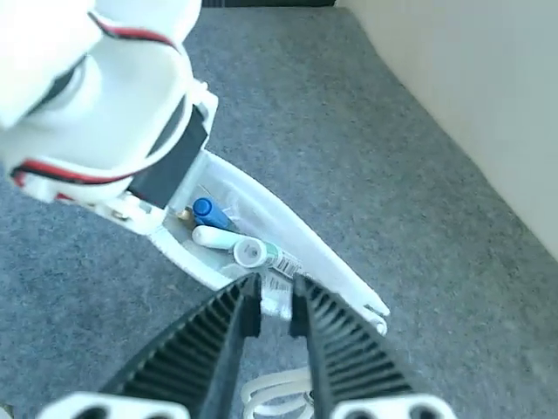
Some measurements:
[request] depth from camera for the surface at 214,150
(Unit: millimeters) Format: JSON
[reply] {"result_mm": 421}
[request] Measure the surface at 303,182 to the surface at 297,107, straight line. (Unit: millimeters) Format: JSON
[reply] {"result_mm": 124}
[request] Can you tell how far the surface at 213,40 is from the camera (millimeters)? Format: JSON
[reply] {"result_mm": 537}
[request] Which is closer to where the photo was taken from, the surface at 297,107 or the surface at 303,182? Format: JSON
[reply] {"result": "surface at 303,182"}
[request] please estimate depth for the surface at 458,315
(Unit: millimeters) Format: JSON
[reply] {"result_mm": 375}
